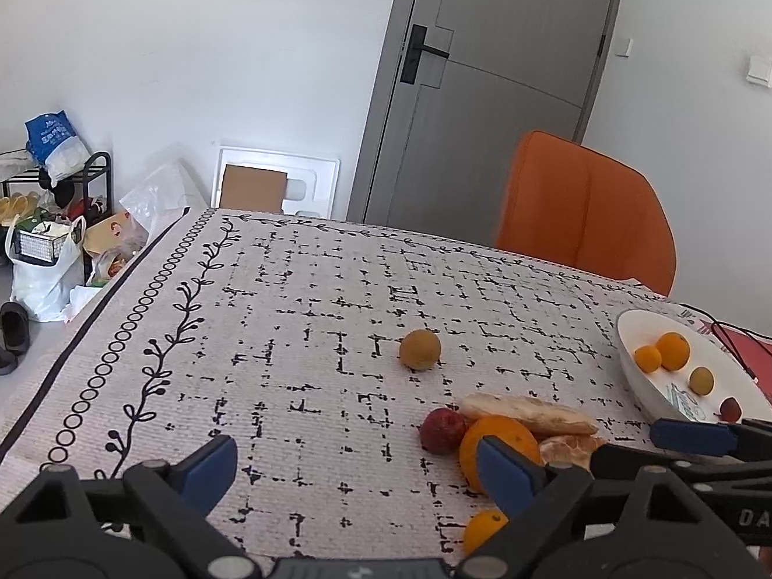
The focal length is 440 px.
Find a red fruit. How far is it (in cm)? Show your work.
Pixel: (442, 432)
Opposite edges: (432, 453), (451, 410)
Size in pixels = sqrt((451 - 432)^2 + (453 - 410)^2) = 47 px
Physical size: about 2.5 cm
Depth = focal length * physical size / size in pixels = 440 * 2.5 / 47 = 23.4 cm
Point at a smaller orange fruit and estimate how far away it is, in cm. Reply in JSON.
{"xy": [484, 524], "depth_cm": 17.1}
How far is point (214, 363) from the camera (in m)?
0.244
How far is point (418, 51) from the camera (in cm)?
132.0
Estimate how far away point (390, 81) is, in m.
1.387
